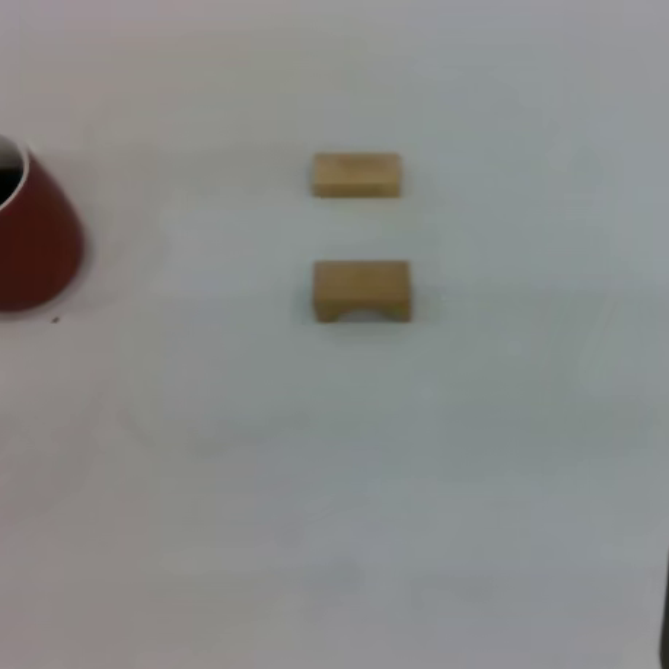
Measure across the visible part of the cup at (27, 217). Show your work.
True size ≈ 10.2 cm
Endpoints: (27, 147), (27, 308)
Size in pixels = 308 - 147 = 161 px
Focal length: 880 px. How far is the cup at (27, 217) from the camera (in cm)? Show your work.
Depth = focal length * true size / size in pixels = 880 * 10.2 / 161 = 55.8 cm
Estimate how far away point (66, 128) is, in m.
0.67
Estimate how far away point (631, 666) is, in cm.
46.8
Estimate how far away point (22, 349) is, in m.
0.57
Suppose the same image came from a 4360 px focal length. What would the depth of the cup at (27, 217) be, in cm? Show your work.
Depth = focal length * true size / size in pixels = 4360 * 10.2 / 161 = 276.2 cm
